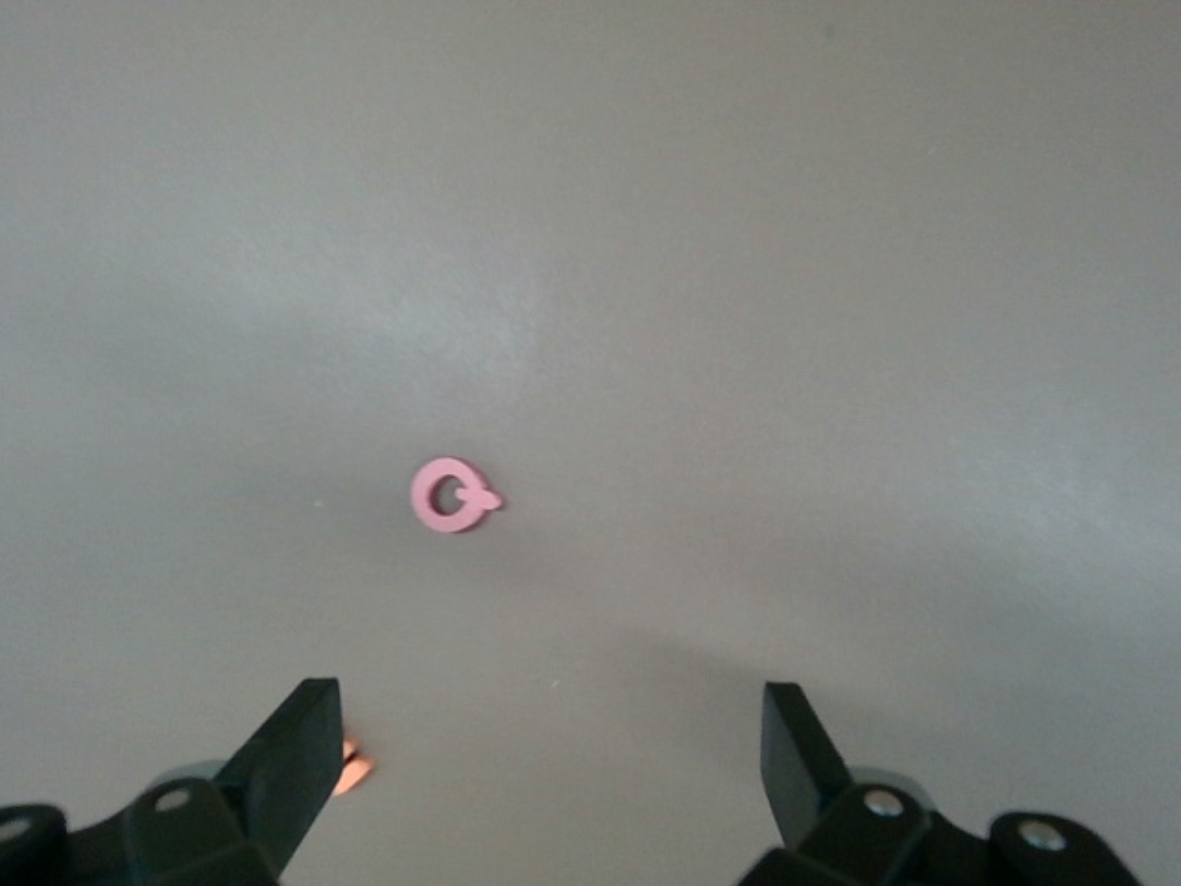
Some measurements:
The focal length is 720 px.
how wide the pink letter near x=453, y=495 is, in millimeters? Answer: 34
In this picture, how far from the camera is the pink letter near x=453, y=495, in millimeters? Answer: 325
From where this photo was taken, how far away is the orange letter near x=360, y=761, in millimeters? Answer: 327
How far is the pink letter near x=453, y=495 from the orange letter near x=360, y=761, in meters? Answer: 0.130
